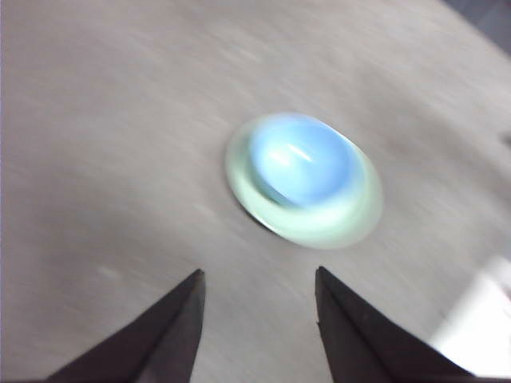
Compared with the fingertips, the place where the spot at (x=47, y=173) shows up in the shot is higher.
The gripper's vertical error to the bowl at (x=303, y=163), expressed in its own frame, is 7.2 cm down.
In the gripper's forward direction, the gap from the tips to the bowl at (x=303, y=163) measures 39.1 cm.
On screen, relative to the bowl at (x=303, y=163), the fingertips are lower.
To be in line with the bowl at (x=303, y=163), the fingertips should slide 5.8 cm right.
